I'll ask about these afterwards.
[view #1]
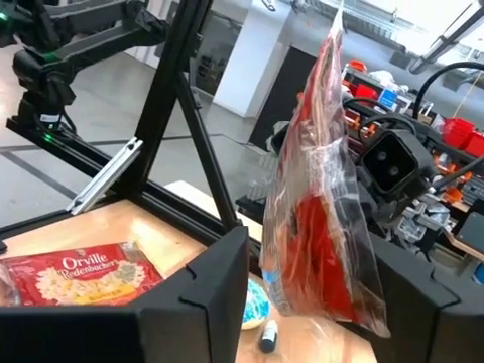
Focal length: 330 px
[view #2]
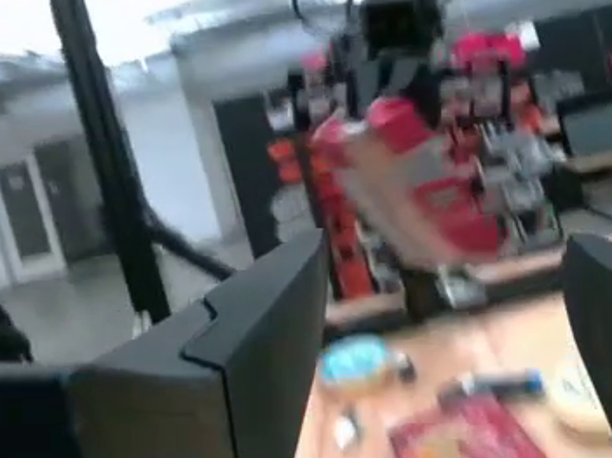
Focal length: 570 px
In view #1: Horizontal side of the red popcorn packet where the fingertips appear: right
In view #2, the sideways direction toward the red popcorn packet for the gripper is right.
